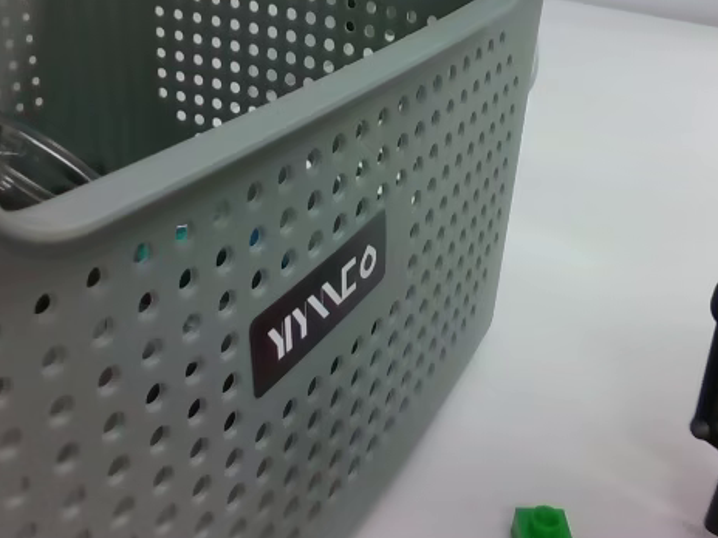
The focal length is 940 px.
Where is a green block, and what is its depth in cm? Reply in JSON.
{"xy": [548, 535], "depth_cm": 28.8}
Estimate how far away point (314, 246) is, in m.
0.212
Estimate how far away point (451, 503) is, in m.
0.310
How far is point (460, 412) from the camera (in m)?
0.351
